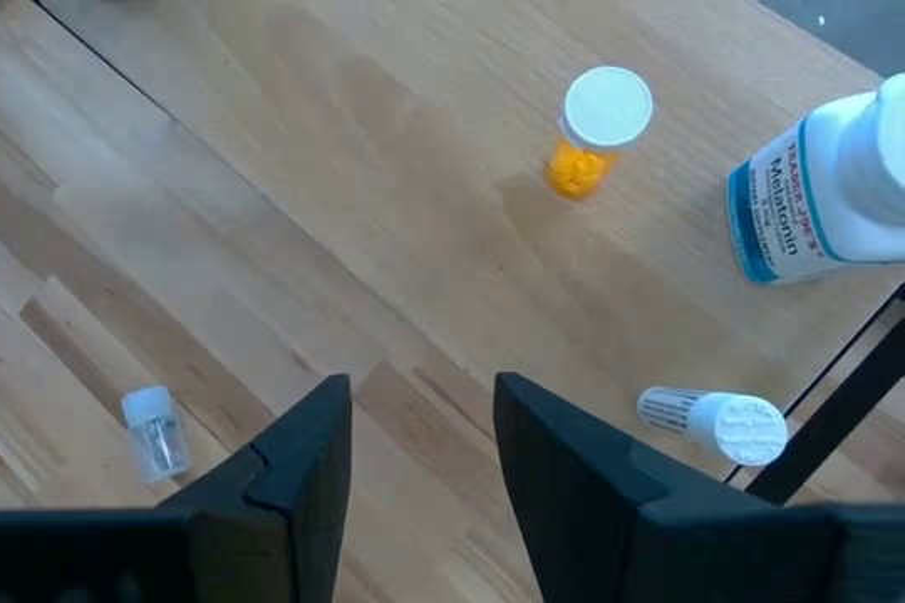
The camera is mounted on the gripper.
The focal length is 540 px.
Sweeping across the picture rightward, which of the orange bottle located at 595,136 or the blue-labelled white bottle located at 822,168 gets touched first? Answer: the orange bottle
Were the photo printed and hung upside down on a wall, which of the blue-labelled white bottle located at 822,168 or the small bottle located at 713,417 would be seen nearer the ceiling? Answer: the small bottle
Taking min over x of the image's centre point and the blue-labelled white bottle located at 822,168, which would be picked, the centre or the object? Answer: the centre
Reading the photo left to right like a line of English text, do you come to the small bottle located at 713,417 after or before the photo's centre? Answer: after
